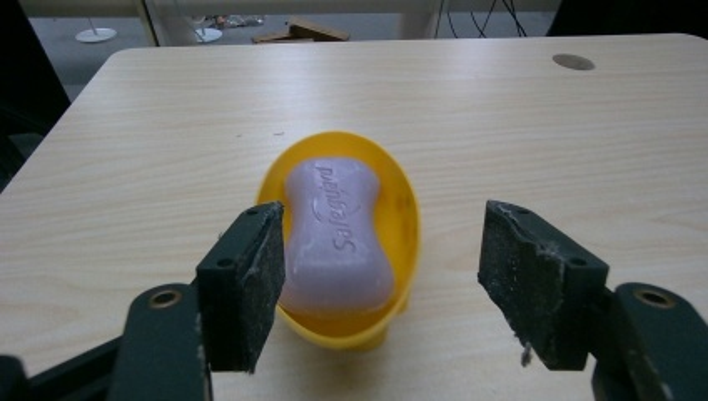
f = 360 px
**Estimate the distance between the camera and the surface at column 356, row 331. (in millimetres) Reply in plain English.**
The camera is 142mm from the surface at column 356, row 331.

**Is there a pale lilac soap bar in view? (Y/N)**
Y

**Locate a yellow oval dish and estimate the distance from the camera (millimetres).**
column 406, row 219, 179mm

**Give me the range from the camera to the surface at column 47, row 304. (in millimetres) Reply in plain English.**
Depth: 188mm.

